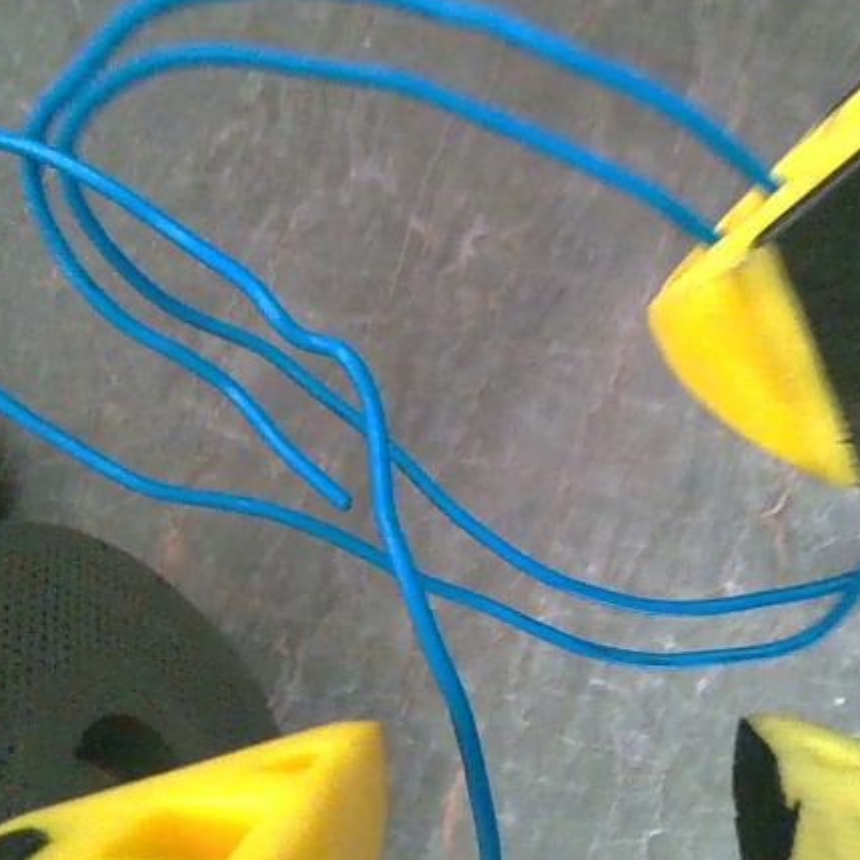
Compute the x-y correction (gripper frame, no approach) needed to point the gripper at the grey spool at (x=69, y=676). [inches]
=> 6.0 inches left; 3.8 inches down.
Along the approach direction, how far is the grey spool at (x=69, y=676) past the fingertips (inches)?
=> Approx. 4.8 inches.
